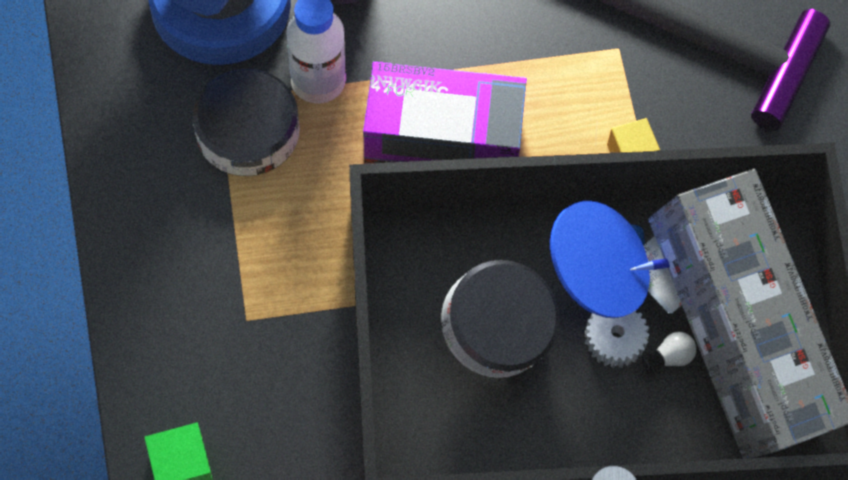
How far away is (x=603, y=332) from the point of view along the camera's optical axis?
136.1 centimetres

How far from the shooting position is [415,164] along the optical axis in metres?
1.356

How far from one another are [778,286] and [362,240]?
311mm

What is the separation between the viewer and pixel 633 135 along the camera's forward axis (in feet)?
4.661

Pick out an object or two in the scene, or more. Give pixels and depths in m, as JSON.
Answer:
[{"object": "box", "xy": [750, 315], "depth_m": 1.278}, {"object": "bottle", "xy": [316, 51], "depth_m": 1.389}]

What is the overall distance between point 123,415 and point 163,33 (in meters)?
0.330

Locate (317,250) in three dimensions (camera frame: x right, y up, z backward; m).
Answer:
(-0.085, -0.008, -1.406)

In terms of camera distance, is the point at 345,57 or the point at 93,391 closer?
the point at 345,57

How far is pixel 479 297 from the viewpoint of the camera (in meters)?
1.306

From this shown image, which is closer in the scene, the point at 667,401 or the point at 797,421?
the point at 797,421

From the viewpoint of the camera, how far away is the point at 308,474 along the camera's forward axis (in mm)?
1329

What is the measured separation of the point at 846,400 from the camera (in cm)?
127.6

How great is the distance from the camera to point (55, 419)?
2.216 meters

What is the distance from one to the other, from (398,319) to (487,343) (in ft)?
0.347

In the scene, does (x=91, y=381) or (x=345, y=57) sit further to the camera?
(x=91, y=381)

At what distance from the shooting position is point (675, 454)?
1.339 m

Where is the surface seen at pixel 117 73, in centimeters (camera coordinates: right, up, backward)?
(-25.7, 13.9, -146.9)

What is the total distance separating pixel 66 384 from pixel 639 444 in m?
1.088
